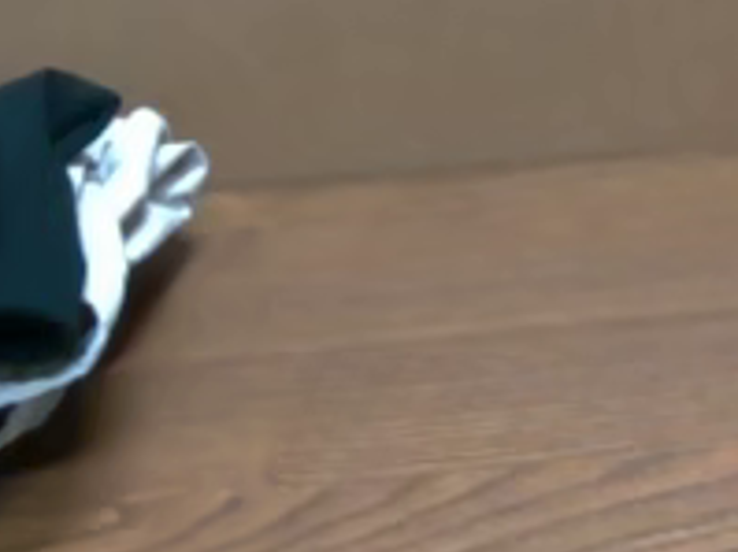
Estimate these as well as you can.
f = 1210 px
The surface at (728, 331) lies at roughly 46.4 centimetres from the camera.
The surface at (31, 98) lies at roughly 45.3 centimetres from the camera.
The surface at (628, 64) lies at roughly 60.0 centimetres from the camera.
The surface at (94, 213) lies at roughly 44.2 centimetres from the camera.
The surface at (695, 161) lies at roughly 61.2 centimetres from the camera.
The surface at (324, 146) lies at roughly 62.1 centimetres from the camera.
